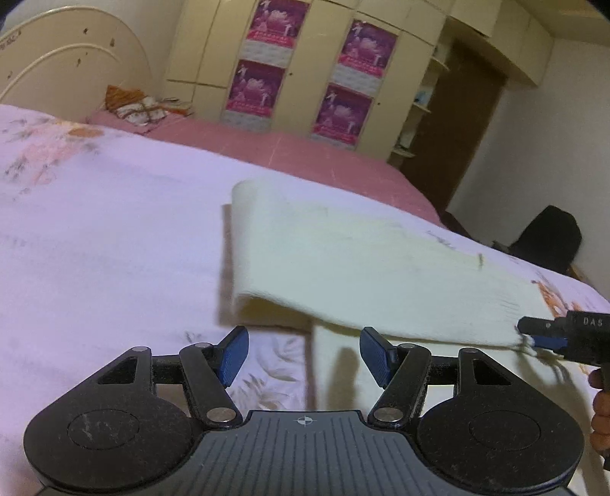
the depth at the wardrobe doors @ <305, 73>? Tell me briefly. Roughly 1.93 metres.
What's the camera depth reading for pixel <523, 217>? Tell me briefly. The depth is 2.07 metres.
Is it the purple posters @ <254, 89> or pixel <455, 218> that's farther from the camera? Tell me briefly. My answer is pixel <455, 218>.
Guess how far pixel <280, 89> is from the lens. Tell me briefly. About 2.01 metres.
